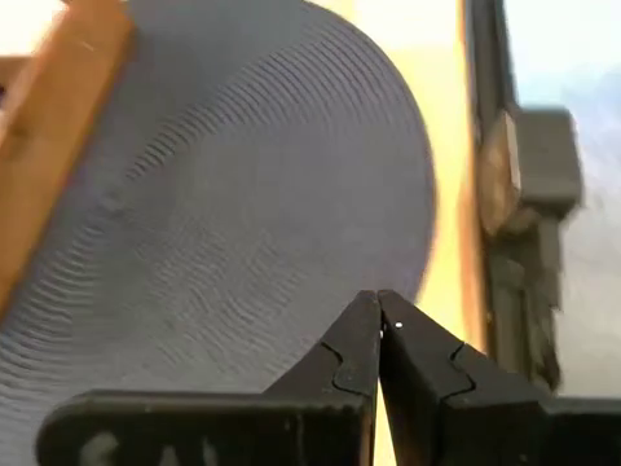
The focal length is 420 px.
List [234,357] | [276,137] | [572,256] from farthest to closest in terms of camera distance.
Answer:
1. [572,256]
2. [276,137]
3. [234,357]

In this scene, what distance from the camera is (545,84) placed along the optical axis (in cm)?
124.2

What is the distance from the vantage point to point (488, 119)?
0.785 feet

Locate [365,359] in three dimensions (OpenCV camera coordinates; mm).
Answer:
(9, 21, 68)

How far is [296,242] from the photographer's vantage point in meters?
0.23

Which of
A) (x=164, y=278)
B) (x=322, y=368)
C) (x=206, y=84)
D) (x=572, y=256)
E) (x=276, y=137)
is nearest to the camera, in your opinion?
(x=322, y=368)

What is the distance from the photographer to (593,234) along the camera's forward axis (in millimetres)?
1037

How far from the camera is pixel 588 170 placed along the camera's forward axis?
110.9 cm

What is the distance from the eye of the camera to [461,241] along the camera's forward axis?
21.5 centimetres

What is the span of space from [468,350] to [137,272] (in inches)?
8.26

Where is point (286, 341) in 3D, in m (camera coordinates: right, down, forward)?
(-0.012, 0.053, 0.207)

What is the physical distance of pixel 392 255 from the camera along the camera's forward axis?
0.22 m

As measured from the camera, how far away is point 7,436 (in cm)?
21.2

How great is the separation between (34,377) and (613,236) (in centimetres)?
121.8

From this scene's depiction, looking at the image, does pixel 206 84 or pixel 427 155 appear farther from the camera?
pixel 206 84

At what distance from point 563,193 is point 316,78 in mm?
174

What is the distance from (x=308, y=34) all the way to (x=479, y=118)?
0.14 metres

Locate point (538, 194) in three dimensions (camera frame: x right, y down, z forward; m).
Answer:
(0.090, -0.015, 0.161)

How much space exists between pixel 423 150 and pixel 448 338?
0.592 feet

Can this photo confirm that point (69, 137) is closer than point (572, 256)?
Yes

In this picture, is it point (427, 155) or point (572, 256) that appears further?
point (572, 256)

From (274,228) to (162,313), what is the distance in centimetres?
7.6

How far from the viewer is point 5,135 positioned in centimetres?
23.5
